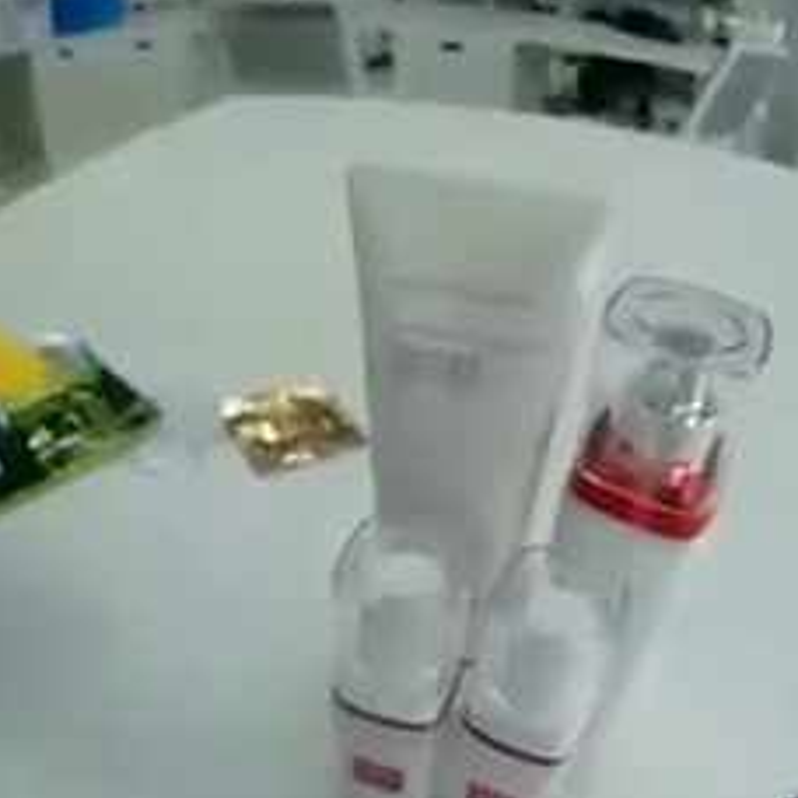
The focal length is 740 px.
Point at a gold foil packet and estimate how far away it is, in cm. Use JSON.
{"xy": [299, 425], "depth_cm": 39.9}
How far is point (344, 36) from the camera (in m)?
1.729
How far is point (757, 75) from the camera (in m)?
1.424
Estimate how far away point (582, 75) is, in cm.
280.2
